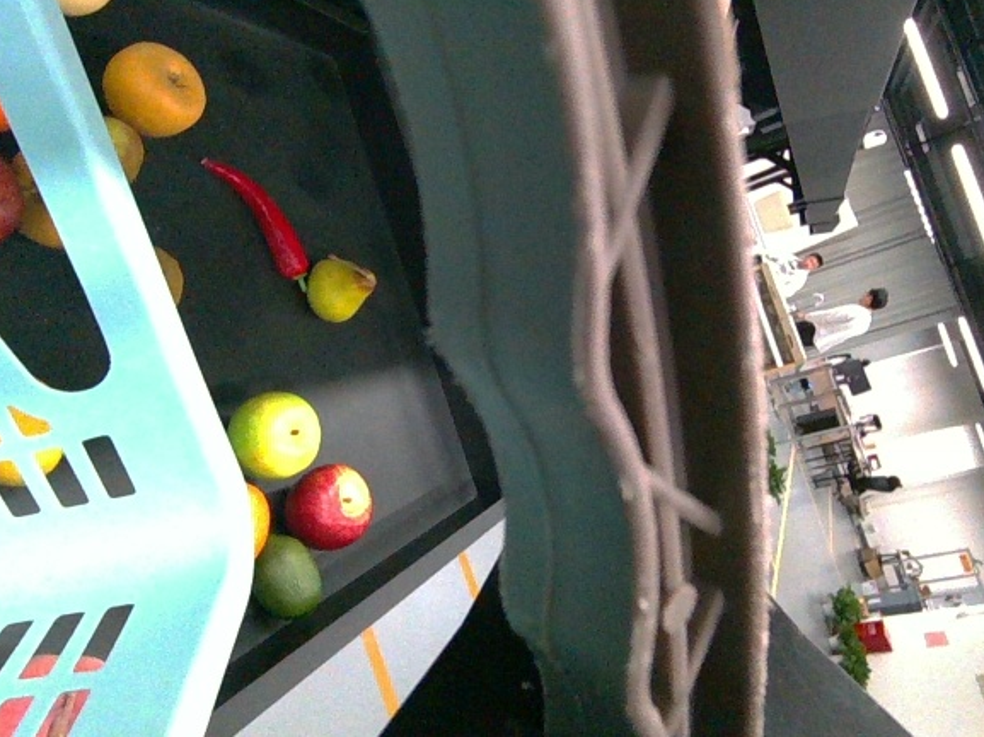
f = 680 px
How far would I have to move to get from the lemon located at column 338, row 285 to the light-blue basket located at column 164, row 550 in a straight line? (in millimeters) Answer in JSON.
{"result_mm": 533}
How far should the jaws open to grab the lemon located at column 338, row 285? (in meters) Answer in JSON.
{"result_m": 0.06}
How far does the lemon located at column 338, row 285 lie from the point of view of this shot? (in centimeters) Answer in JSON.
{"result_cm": 73}
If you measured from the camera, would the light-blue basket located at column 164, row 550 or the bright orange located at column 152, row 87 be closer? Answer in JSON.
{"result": "light-blue basket"}
